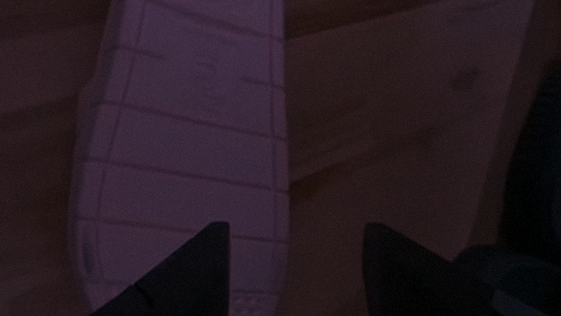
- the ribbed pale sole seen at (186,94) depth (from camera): 23.0 centimeters.
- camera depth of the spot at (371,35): 36.8 centimeters.
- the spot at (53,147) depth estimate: 25.7 centimeters.
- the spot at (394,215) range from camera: 39.5 centimeters.
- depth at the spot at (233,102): 24.2 centimeters.
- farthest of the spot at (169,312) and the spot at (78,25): The spot at (78,25).
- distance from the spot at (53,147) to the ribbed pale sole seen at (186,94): 8.3 centimeters.
